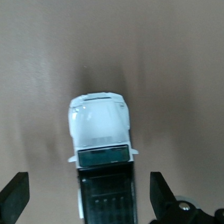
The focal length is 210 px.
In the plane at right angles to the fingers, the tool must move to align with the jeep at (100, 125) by 9 millimeters right and 40 millimeters up.
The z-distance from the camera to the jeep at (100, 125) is 165 millimeters.
